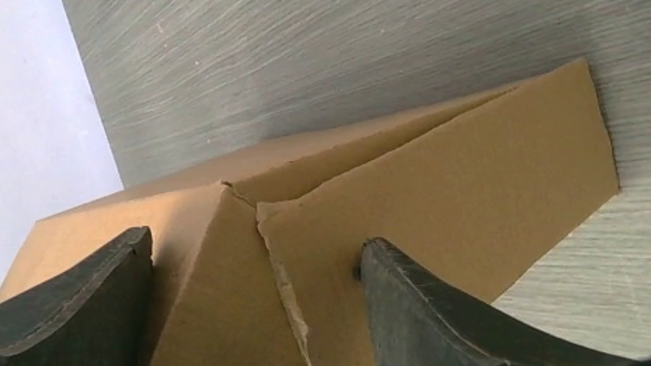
the cardboard @ (474, 181) distance (gripper tips)	0.078 m.
